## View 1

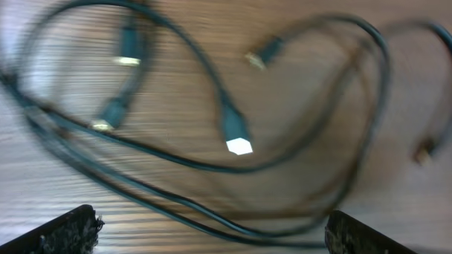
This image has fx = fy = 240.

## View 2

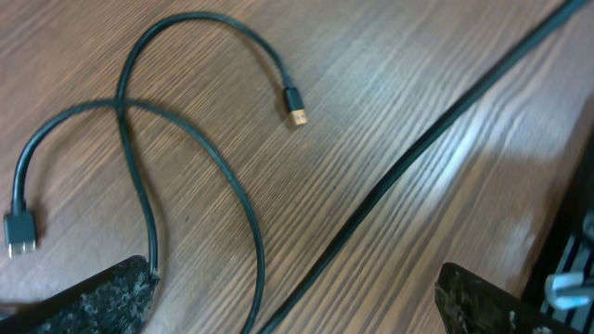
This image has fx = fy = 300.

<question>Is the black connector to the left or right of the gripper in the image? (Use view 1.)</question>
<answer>left</answer>
